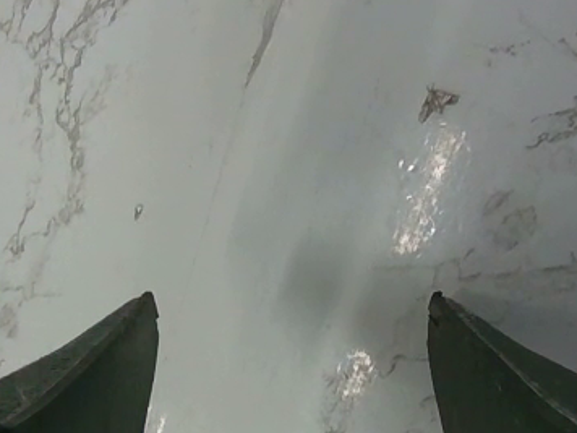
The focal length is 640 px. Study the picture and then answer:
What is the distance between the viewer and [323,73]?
165 mm

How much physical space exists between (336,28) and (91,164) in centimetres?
9.9

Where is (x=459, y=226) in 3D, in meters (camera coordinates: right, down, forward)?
(0.040, 0.002, 0.148)

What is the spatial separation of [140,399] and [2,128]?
0.495ft

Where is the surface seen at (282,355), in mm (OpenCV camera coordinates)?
(-2, 39, 178)

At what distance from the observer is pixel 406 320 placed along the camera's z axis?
0.514 ft

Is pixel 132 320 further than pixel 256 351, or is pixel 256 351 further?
pixel 256 351

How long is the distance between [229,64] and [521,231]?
9.3 centimetres

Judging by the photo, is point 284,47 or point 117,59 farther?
point 117,59

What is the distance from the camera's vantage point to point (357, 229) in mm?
163

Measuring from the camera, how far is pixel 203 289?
0.630 ft

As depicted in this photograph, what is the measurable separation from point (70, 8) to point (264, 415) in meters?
0.148

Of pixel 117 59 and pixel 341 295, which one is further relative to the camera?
pixel 117 59

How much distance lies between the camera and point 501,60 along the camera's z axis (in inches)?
5.55

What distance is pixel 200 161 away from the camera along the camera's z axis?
18.9 centimetres

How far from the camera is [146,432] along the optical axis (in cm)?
20.9

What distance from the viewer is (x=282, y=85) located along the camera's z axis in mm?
172

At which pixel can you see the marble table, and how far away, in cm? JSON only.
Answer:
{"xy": [271, 47], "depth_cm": 17.4}
